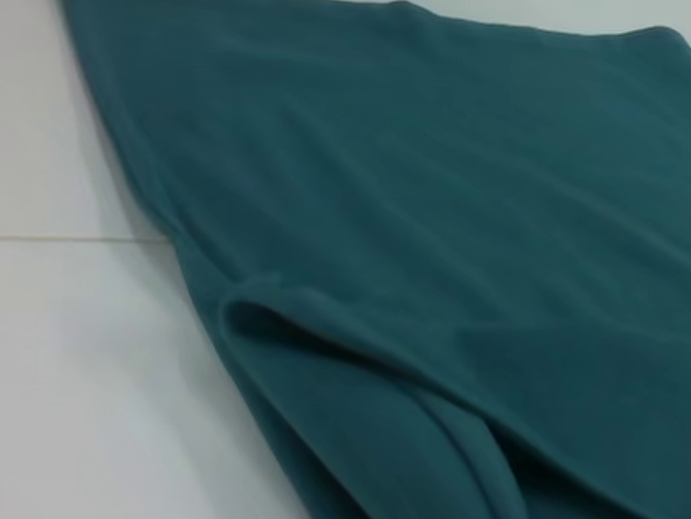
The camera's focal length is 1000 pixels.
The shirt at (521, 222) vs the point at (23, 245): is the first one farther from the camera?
yes
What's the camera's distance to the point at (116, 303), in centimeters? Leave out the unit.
30.5
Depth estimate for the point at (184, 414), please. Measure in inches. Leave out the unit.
10.9
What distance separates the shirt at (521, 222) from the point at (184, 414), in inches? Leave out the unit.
7.0
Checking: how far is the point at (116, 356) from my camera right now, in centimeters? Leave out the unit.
28.7
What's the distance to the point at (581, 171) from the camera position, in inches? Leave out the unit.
17.4
